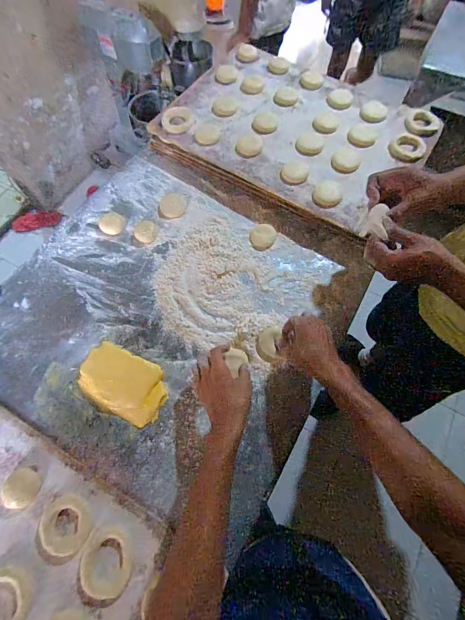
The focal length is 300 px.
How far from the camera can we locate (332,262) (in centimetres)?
63.9

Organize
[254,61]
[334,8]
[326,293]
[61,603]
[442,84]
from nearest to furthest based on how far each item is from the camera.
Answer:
[61,603] < [326,293] < [254,61] < [442,84] < [334,8]

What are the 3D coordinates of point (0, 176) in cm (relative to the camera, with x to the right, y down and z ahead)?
(-153.3, -88.4, 200.7)

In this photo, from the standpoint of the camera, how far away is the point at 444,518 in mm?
357

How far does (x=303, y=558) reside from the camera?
405 millimetres

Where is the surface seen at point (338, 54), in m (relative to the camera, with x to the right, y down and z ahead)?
(0.630, -1.524, 1.811)

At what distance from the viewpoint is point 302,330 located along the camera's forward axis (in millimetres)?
538

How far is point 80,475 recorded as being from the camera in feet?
1.575

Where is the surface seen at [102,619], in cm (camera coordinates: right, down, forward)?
(-17.9, 42.5, 41.7)

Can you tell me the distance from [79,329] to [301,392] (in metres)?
0.426

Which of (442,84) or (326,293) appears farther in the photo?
(442,84)

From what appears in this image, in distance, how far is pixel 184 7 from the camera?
161.1 centimetres

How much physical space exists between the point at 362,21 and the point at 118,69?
1346mm

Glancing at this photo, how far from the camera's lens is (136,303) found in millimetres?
605

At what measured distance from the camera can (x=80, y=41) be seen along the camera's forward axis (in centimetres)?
153.4

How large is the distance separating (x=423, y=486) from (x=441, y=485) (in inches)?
0.83

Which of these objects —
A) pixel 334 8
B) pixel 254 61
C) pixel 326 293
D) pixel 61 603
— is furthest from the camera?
pixel 334 8

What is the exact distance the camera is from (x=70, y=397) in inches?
20.81

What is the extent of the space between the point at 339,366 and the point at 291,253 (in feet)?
0.885

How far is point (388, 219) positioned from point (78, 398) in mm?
610

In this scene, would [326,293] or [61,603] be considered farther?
[326,293]

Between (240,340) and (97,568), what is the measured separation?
1.297 feet

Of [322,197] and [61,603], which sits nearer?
[61,603]
